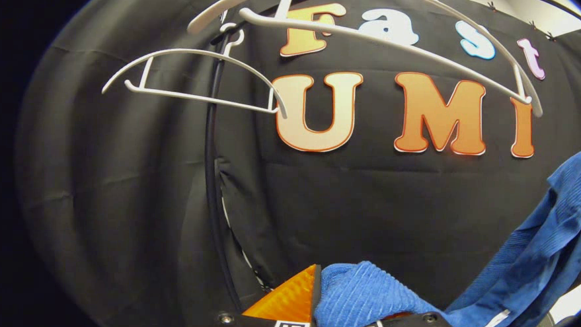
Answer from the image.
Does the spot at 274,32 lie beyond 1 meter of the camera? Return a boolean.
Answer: false
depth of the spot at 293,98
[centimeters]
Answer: 70 centimeters
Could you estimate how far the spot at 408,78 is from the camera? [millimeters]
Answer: 573 millimeters
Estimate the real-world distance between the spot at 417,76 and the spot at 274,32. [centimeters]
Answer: 58 centimeters
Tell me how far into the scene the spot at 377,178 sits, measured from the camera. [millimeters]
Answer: 642 millimeters
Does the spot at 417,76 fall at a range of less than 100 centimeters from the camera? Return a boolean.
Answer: true
